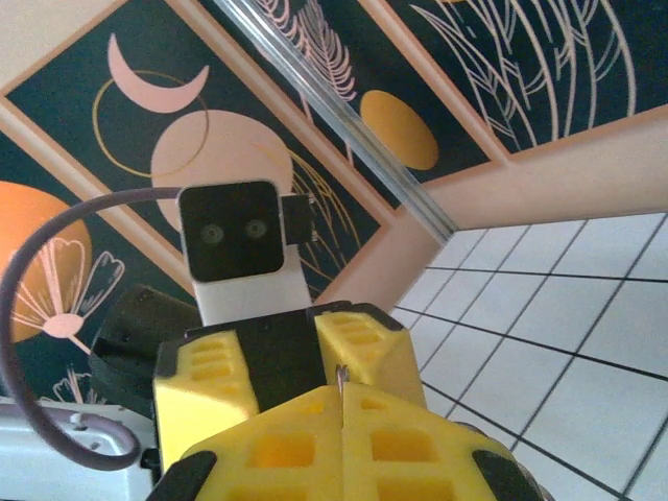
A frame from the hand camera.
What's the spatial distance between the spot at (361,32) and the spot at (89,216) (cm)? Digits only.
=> 53.1
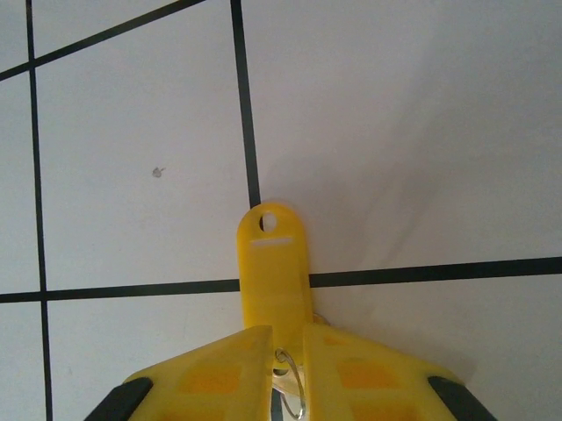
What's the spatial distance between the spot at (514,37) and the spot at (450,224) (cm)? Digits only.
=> 5.0
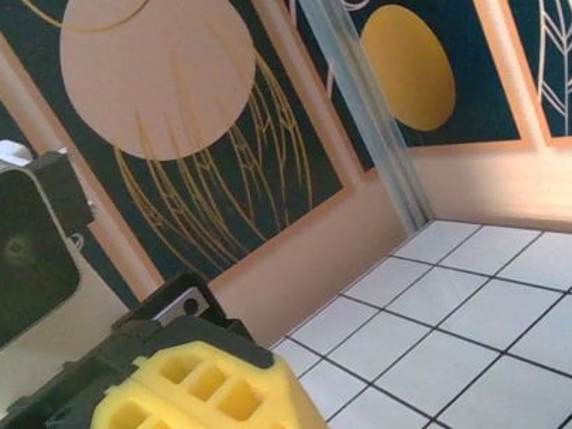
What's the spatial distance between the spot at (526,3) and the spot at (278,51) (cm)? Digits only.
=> 33.9
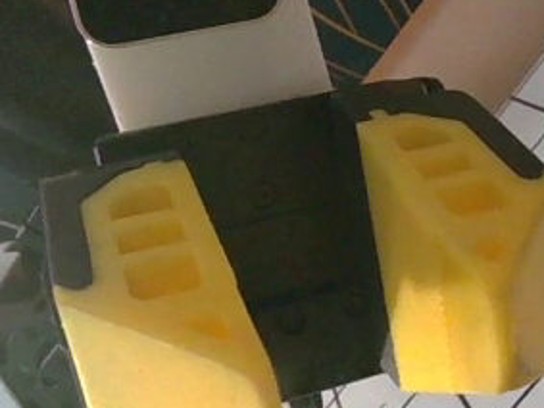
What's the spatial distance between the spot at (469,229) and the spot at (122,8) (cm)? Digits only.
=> 8.7
